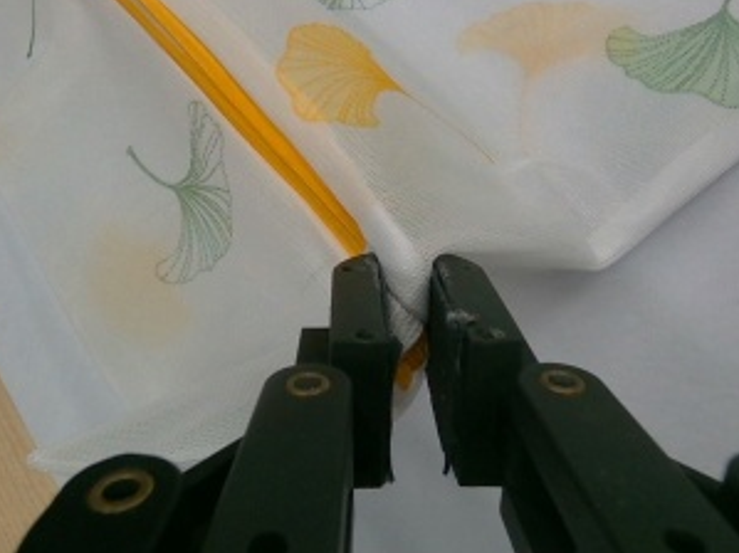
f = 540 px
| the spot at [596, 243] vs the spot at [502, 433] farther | the spot at [596, 243] |
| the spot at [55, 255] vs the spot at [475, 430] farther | the spot at [55, 255] |
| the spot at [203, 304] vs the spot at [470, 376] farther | the spot at [203, 304] |
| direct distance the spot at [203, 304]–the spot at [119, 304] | 1.4 in |
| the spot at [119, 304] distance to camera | 7.4 in |
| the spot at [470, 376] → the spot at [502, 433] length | 0.4 in |
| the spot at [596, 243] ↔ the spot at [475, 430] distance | 3.6 in |
